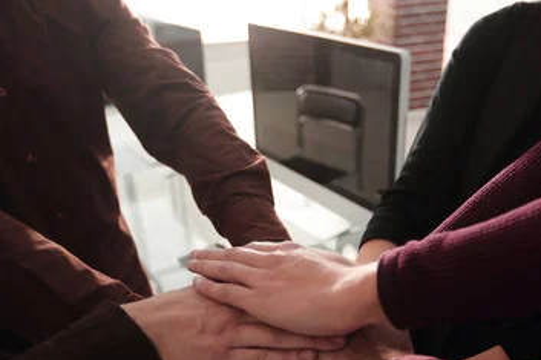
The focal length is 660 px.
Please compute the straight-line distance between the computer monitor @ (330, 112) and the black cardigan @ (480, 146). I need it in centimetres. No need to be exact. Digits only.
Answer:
80
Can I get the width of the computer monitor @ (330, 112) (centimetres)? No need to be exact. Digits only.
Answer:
51
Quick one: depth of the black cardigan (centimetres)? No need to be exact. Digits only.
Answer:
88
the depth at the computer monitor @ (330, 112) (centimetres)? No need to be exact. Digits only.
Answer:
163
